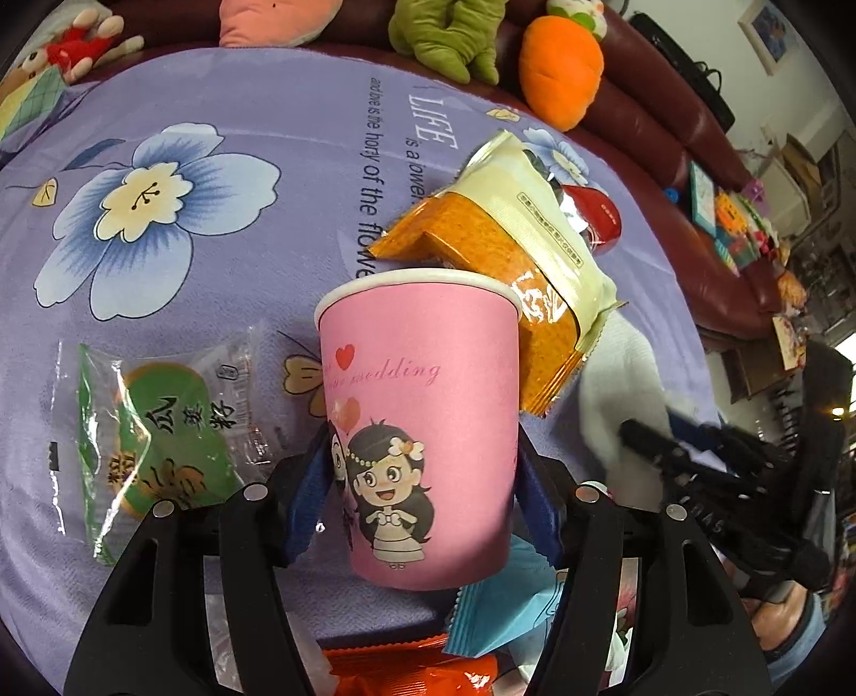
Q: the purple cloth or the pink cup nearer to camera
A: pink cup
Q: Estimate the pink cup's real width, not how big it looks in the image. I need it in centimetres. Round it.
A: 5
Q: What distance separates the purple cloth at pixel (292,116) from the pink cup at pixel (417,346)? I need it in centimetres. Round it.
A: 24
